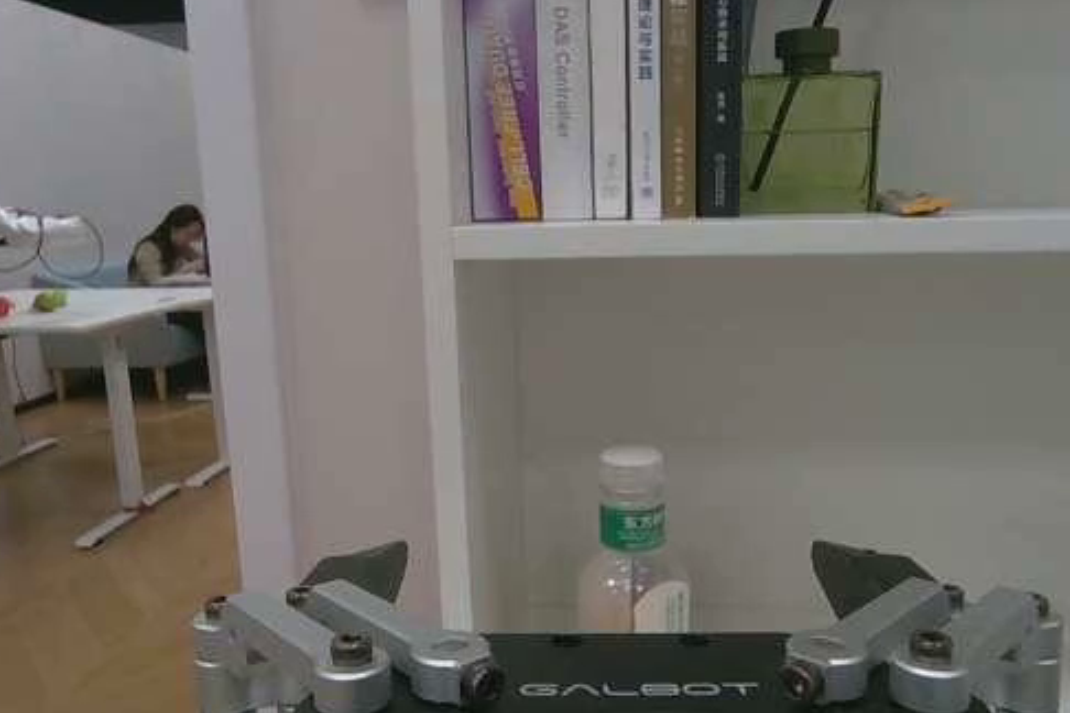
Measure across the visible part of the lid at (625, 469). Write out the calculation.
Actual size ≈ 3.8 cm
Edges: (599, 469), (663, 469)
Apparent size = 663 - 599 = 64 px
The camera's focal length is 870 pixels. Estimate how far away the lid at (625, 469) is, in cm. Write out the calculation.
Depth = focal length * actual size / apparent size = 870 * 3.8 / 64 = 51.7 cm
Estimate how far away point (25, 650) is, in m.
2.173
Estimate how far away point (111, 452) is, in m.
3.824
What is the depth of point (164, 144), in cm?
538.3
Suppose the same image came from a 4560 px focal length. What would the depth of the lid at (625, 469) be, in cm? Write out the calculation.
Depth = focal length * actual size / apparent size = 4560 * 3.8 / 64 = 270.8 cm
